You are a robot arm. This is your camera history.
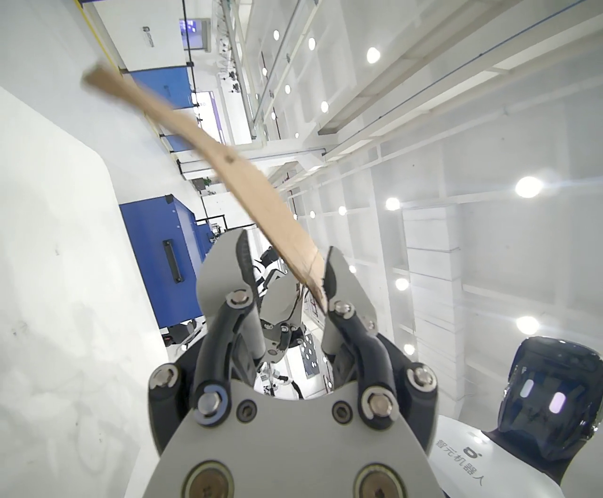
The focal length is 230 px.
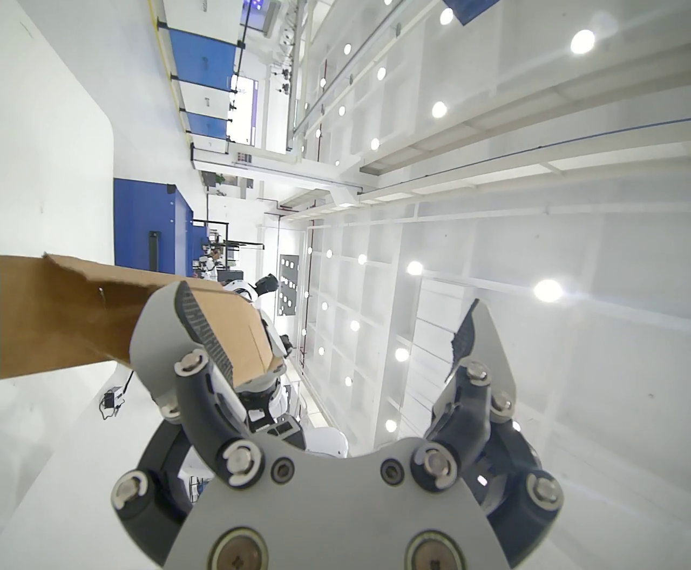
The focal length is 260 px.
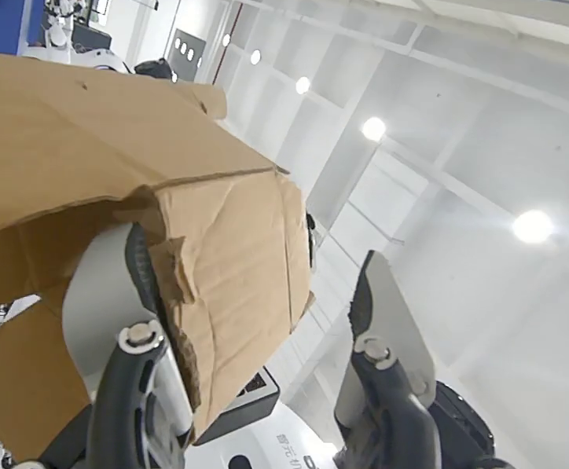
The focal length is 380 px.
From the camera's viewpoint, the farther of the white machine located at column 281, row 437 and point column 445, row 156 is point column 445, row 156.
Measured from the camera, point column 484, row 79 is 5.47 metres away.
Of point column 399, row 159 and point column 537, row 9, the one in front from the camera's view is point column 537, row 9.
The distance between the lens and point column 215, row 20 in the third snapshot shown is 8.07 metres.
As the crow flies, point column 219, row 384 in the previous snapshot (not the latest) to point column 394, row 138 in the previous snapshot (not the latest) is 6.44 metres.
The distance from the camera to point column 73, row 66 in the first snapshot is 1.82 metres.
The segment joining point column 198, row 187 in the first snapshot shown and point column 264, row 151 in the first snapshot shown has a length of 2.41 metres.
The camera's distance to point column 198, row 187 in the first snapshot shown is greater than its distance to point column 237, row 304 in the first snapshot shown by 6.13 metres.
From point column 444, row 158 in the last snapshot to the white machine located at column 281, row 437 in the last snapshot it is 6.05 metres.
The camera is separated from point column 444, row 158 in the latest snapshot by 5.81 metres.
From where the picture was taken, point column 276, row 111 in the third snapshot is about 7.77 metres away.
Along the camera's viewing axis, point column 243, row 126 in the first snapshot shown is 6.21 metres out.
